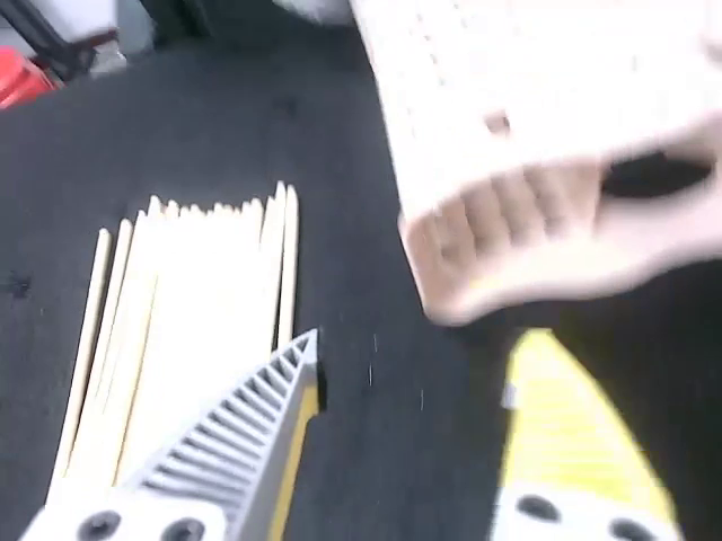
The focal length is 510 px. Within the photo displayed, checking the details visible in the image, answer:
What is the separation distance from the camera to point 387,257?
246 millimetres

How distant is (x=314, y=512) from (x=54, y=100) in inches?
15.68

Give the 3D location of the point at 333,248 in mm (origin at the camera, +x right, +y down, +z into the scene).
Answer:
(-8, -8, 259)

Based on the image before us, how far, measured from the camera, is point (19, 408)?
26.0 centimetres

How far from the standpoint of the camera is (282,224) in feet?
0.909

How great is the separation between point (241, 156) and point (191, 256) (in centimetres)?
7.4

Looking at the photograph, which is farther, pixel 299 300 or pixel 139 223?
pixel 139 223

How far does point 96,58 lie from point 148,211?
172.1cm

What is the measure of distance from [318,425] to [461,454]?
0.189 ft

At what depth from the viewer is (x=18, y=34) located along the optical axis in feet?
5.467

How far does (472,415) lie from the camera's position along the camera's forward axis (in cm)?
19.3

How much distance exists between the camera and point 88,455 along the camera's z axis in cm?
23.2

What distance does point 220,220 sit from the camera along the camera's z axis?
0.960 ft

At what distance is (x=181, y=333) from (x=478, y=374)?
14.6cm

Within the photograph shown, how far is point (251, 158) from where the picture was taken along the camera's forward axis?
1.030ft

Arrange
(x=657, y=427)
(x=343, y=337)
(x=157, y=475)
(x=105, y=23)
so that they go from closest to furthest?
(x=157, y=475), (x=657, y=427), (x=343, y=337), (x=105, y=23)

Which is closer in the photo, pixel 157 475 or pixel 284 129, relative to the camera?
pixel 157 475

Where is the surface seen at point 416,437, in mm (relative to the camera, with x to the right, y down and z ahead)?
(26, 66, 195)

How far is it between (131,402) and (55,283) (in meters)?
0.108

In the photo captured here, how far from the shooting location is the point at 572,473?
85 millimetres

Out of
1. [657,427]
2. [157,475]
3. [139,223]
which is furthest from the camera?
[139,223]

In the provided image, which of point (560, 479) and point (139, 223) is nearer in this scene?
point (560, 479)

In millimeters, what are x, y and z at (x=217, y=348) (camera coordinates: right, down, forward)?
(-63, 41, 244)
